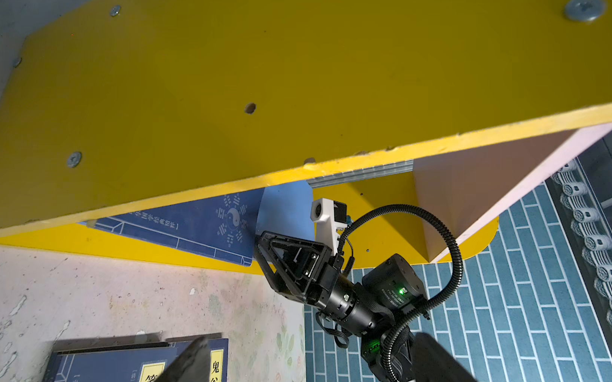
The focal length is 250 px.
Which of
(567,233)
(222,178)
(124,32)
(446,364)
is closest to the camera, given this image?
(446,364)

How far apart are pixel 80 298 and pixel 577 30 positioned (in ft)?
1.38

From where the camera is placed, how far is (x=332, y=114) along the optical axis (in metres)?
0.12

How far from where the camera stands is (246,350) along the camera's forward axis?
0.53m

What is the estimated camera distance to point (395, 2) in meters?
0.12

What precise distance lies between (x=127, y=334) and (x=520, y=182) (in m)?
0.42

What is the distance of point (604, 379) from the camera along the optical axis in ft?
2.02

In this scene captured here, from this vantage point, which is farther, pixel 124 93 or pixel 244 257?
pixel 244 257

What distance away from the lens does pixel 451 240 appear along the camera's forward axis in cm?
25.6

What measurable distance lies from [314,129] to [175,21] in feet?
0.48

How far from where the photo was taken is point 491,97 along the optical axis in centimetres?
9.3

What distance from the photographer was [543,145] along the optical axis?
0.11m

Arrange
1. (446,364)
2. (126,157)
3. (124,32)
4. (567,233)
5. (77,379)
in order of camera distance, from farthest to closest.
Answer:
(567,233) → (77,379) → (124,32) → (126,157) → (446,364)

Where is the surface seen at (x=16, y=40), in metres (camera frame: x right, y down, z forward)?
(-0.292, -0.144, 0.267)

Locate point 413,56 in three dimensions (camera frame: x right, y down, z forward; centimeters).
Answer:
(4.6, -5.4, 10.9)

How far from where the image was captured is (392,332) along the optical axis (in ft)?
0.95

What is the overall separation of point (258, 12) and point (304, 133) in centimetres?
9.0

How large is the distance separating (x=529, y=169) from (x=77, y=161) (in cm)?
26.7

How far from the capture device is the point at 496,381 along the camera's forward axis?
0.69m

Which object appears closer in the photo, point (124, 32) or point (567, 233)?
point (124, 32)

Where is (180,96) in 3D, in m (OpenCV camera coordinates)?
(-0.076, -0.053, 0.156)

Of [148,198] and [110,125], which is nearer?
[148,198]

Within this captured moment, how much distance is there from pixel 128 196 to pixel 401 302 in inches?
10.95
